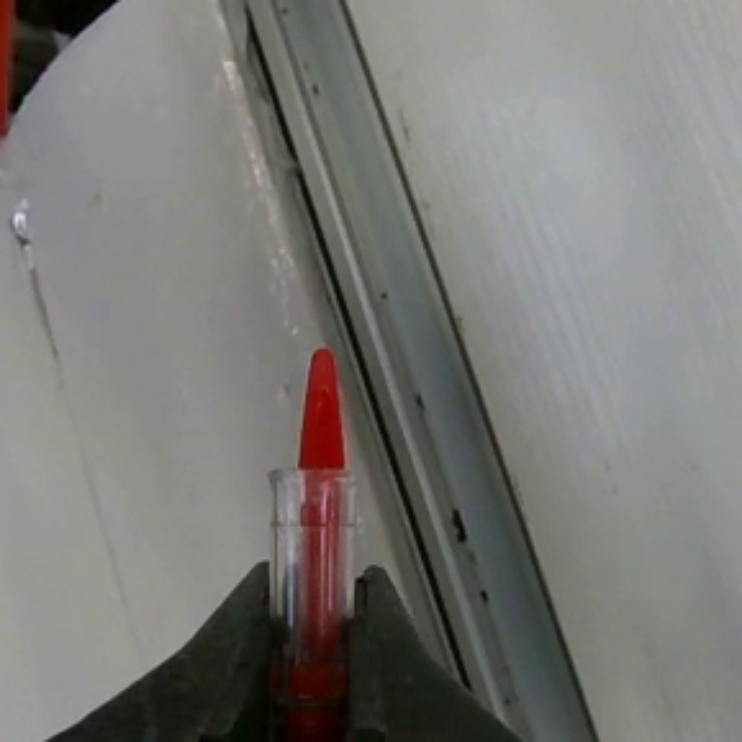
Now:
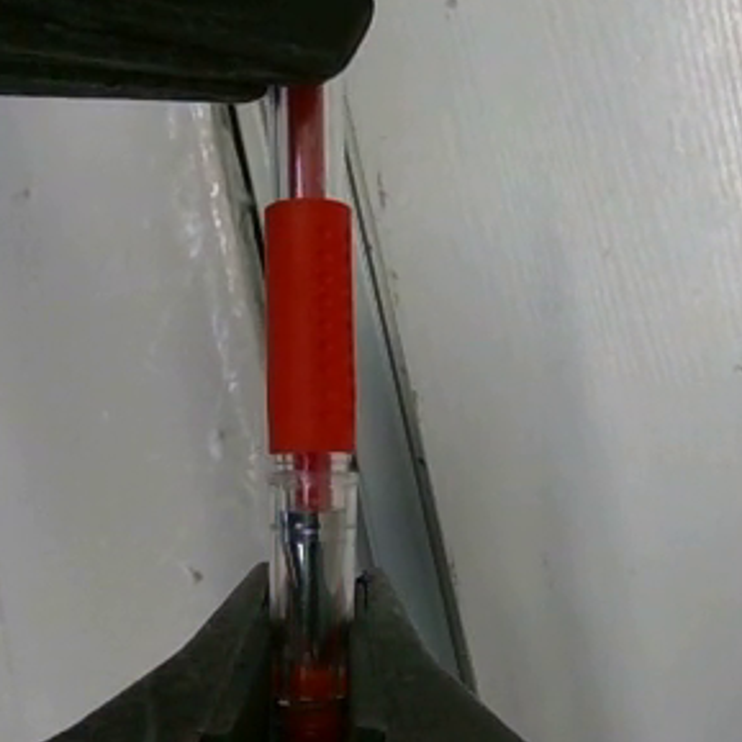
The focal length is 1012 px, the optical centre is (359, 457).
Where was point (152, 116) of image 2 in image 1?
[195, 94]
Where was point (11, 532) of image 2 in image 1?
[121, 514]
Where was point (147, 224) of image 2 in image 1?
[202, 203]
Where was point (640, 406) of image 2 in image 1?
[681, 290]
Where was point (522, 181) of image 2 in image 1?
[536, 85]
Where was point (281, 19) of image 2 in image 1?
moved
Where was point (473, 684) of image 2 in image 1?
[551, 603]
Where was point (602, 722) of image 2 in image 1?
[685, 627]
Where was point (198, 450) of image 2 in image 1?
[269, 408]
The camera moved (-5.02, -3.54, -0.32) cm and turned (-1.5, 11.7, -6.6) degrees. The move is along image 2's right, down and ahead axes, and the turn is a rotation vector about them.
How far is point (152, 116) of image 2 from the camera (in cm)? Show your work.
Match in image 1: (195, 94)
Lens distortion: small
With the camera's turn undone = (195, 94) rotated by (1.5, -11.7, 6.6) degrees = (18, 14)
Disparity in x = 18 − 152 = -134 px
Pixels from centre = 18 − 359 = -341 px
Depth = (focal length × move right − pixels from centre × move ahead) ÷ disparity = (1012 × (-5.02) − (-341) × (-0.32)) ÷ (-134) = (-5080.24 − 109.12) ÷ (-134) = -5189.36 ÷ (-134) = 38.7 cm
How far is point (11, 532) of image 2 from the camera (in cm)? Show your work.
Match in image 1: (121, 514)
Lens distortion: small
With the camera's turn undone = (121, 514) rotated by (1.5, -11.7, 6.6) degrees = (-115, 448)
Disparity in x = -115 − 11 = -126 px
Pixels from centre = -115 − 359 = -474 px
Depth = (focal length × move right − pixels from centre × move ahead) ÷ disparity = (1012 × (-5.02) − (-474) × (-0.32)) ÷ (-126) = (-5080.24 − 151.68) ÷ (-126) = -5231.92 ÷ (-126) = 41.5 cm
